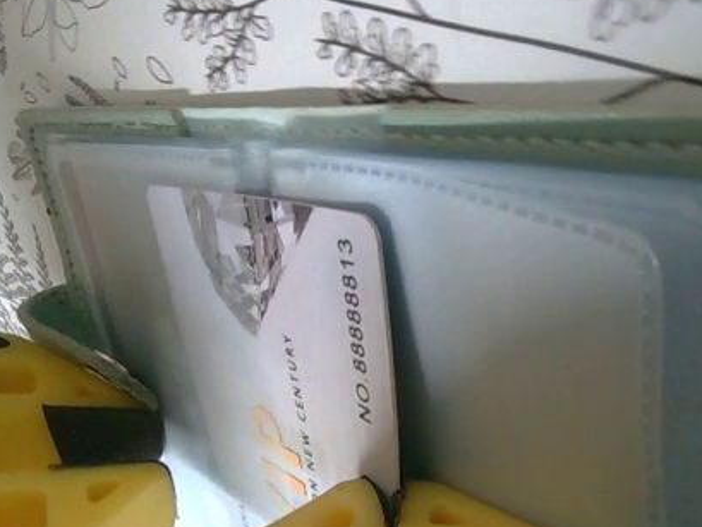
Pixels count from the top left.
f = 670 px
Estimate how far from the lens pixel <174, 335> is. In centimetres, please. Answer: Maybe 12.5 centimetres.
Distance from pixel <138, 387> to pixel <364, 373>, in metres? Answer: Just about 0.076 metres.
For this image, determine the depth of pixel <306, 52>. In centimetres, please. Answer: 8.7 centimetres, roughly.
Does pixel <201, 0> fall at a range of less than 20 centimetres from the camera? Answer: Yes
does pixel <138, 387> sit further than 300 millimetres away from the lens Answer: No
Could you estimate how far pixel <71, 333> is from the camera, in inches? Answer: 6.0 inches from the camera.
